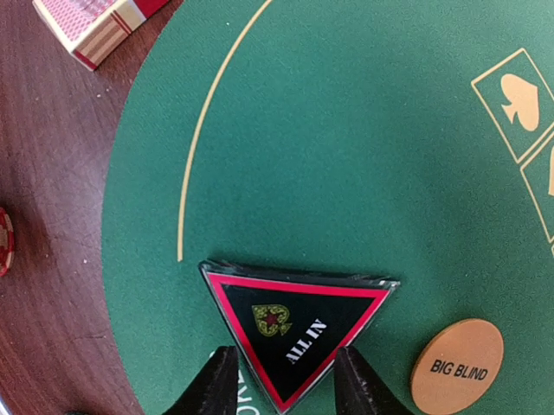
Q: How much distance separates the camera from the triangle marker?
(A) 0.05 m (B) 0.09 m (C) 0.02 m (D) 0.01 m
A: B
